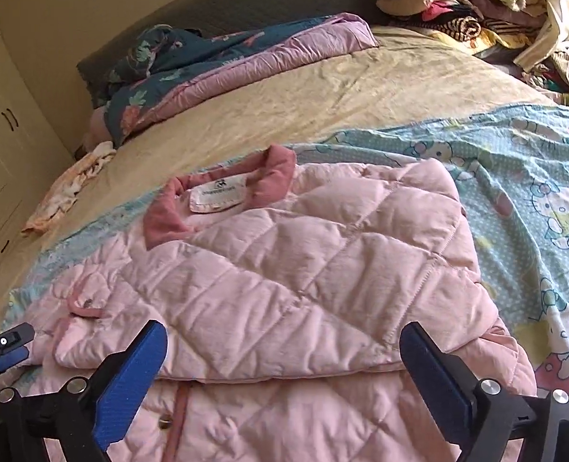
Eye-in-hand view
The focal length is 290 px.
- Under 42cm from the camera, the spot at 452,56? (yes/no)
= No
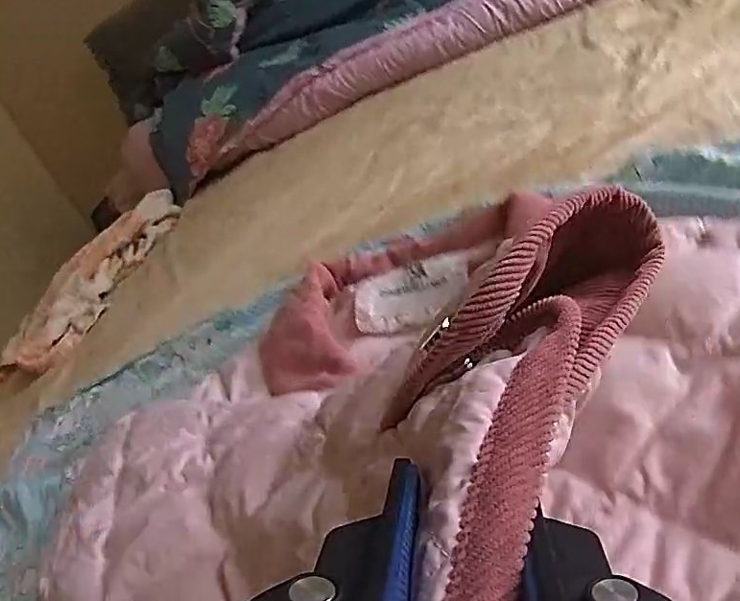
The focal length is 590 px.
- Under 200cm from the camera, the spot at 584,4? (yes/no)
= Yes
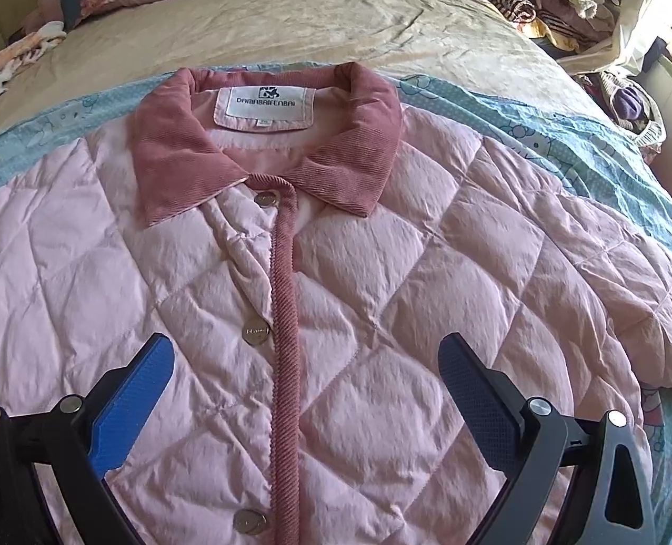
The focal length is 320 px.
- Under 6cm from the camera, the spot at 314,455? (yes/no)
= No
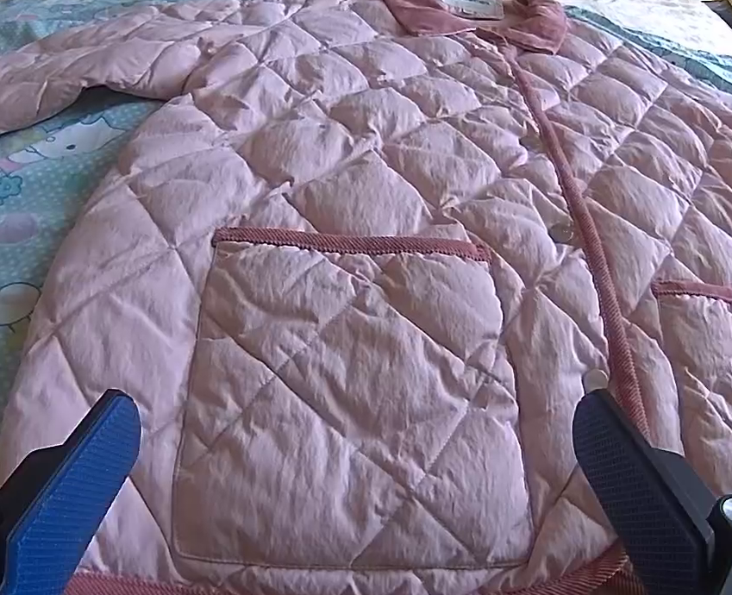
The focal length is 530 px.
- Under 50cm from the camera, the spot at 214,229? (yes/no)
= Yes
